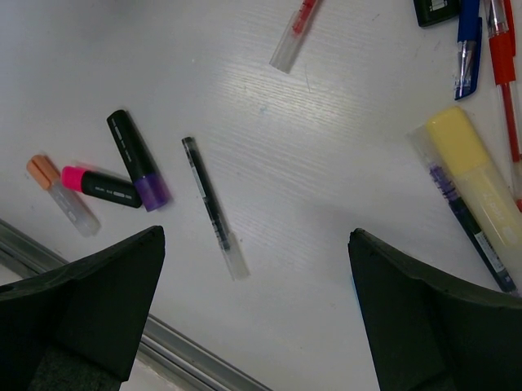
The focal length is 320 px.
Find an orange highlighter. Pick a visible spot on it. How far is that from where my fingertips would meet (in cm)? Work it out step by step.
Where the fingertips would meet: at (255, 234), depth ≈ 14.9 cm
Orange highlighter: at (41, 167), depth ≈ 37.3 cm
Forward = object depth - fingertip depth = 37.3 - 14.9 = 22.4 cm
Right of the fingertips ≈ -26.2 cm
Down from the fingertips ≈ -5.0 cm
Total distance = √(forward² + right² + down²) = √(22.4² + (-26.2)² + (-5.0)²) = 34.8 cm
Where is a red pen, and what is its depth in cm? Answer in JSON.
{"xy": [506, 60], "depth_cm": 19.5}
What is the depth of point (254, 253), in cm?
29.6
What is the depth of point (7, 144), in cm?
41.0
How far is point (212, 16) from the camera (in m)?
0.270
